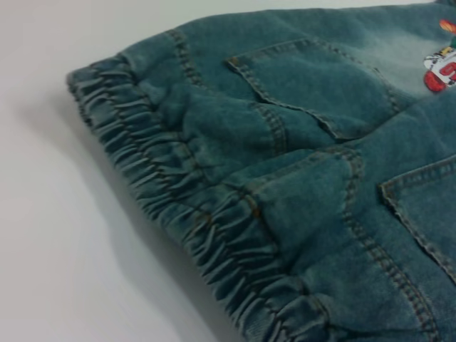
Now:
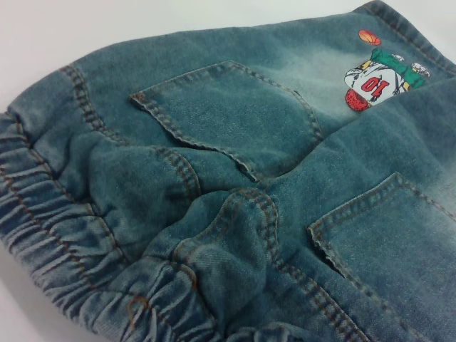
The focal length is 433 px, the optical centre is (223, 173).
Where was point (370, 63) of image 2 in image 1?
[449, 49]
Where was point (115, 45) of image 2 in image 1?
[213, 16]
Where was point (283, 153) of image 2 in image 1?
[362, 121]
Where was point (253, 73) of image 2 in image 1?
[336, 50]
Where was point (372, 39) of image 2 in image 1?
[452, 28]
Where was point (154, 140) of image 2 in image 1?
[245, 98]
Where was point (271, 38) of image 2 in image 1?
[353, 20]
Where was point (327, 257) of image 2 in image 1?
[396, 213]
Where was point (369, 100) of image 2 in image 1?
[447, 83]
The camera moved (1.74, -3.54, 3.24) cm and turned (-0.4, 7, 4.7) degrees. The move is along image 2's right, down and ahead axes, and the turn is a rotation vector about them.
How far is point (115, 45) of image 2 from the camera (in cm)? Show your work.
Match in image 1: (213, 16)
Lens distortion: small
Corrected for the turn = (213, 16) rotated by (0.4, -7, -4.7) degrees = (146, 14)
Disparity in x = 146 - 115 = 31 px
Pixels from centre = 146 - 223 = -77 px
Depth = (focal length * move right - pixels from centre * move ahead) / disparity = (433 * 1.74 - (-77) * 3.24) / 31 = (753.42 - (-249.48)) / 31 = 1002.9 / 31 = 32.4 cm
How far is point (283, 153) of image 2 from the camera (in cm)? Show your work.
Match in image 1: (362, 121)
Lens distortion: small
Corrected for the turn = (362, 121) rotated by (0.4, -7, -4.7) degrees = (301, 111)
Disparity in y = 111 - 153 = -42 px
Pixels from centre = 111 - 173 = -62 px
Depth = (focal length * move down - pixels from centre * move ahead) / disparity = (433 * (-3.54) - (-62) * 3.24) / (-42) = (-1532.82 - (-200.88)) / (-42) = -1331.94 / (-42) = 31.7 cm
